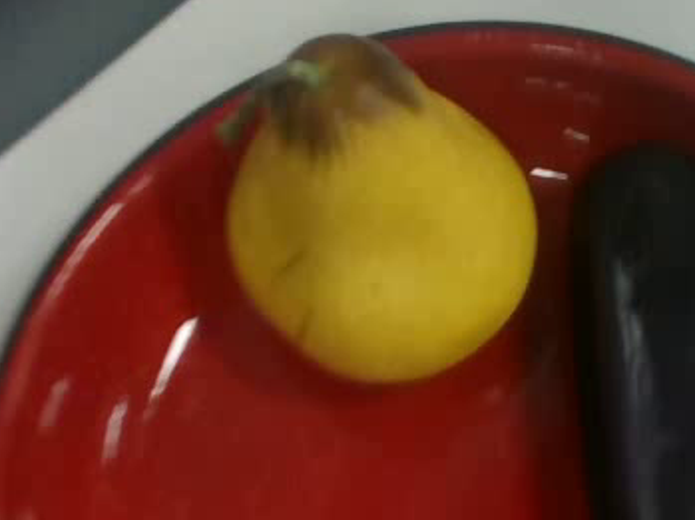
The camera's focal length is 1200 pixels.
[INFO] point-to-point distance the pear at (381, 244)–the eggplant at (666, 455): 7.8 centimeters
[INFO] grip width for the pear at (381, 244): 7.5 centimeters
[INFO] range to the eggplant at (666, 455): 26.6 centimeters
